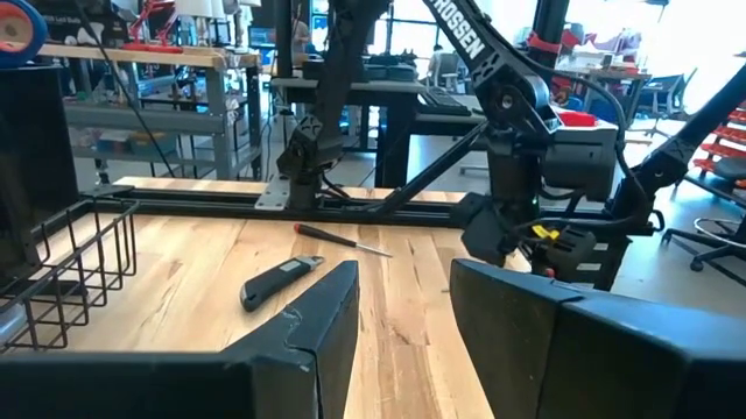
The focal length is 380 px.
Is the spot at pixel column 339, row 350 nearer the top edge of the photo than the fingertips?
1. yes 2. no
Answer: 2
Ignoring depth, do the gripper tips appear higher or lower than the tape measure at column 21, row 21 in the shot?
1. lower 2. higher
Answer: 1
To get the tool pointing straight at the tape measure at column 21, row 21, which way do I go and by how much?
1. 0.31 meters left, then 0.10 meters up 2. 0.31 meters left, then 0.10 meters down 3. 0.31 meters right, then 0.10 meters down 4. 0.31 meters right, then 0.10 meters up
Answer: 1
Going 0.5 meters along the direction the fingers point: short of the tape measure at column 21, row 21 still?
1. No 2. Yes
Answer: 1
